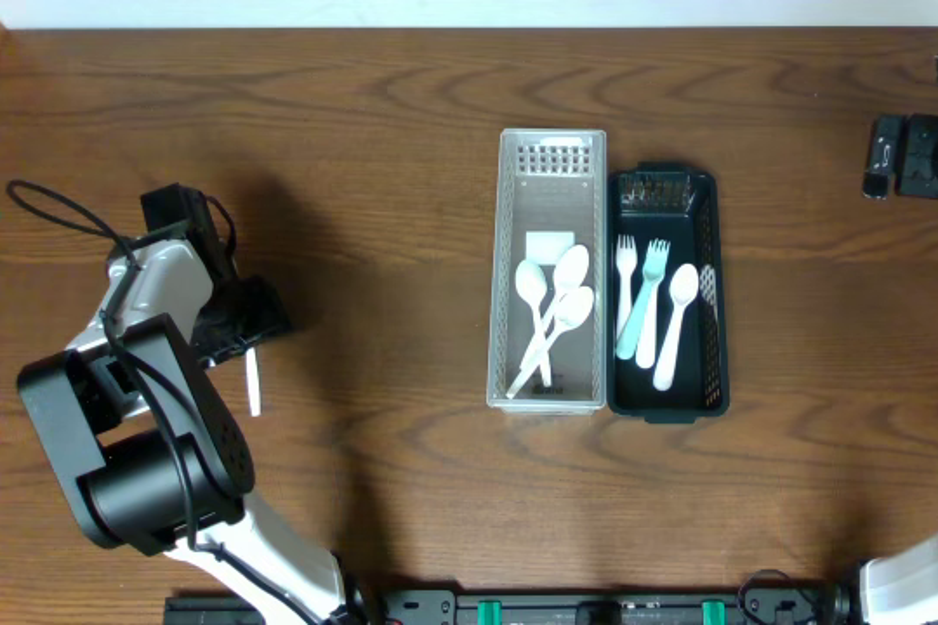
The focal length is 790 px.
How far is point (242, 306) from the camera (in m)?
0.797
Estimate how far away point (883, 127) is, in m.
0.655
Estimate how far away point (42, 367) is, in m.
0.481
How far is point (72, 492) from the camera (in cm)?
47.3
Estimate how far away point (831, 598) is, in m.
0.713
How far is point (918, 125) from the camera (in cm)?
63.3
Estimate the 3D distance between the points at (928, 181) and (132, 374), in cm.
60.1
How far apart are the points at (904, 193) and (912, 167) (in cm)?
2.2
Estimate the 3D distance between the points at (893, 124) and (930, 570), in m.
0.351
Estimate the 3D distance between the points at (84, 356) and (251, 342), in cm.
35.0
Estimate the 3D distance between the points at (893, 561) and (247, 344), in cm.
65.5
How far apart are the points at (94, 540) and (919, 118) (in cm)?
65.9
